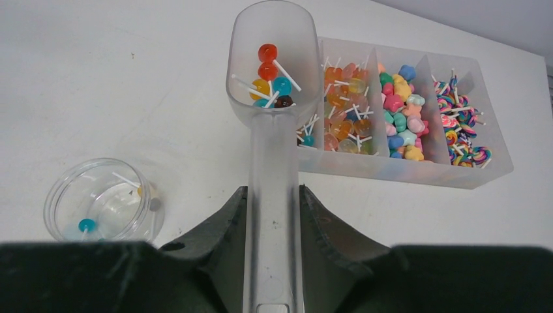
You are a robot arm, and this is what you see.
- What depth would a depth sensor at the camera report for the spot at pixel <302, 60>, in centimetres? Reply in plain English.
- 19.2 cm from the camera.
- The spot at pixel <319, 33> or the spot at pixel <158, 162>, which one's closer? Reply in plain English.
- The spot at pixel <158, 162>, by the look of it.
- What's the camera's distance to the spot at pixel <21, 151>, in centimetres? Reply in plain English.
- 32.1 cm.
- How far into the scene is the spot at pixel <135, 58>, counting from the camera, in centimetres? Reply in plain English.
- Depth: 39.8 cm.
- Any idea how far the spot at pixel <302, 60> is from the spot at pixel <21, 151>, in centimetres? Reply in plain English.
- Looks like 34.3 cm.
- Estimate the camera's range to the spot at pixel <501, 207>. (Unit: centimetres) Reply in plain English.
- Somewhere near 34.6 cm.
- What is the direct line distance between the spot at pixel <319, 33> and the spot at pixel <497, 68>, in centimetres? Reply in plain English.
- Looks like 29.5 cm.
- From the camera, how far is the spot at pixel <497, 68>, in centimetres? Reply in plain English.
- The camera is 45.3 cm from the spot at pixel <497, 68>.
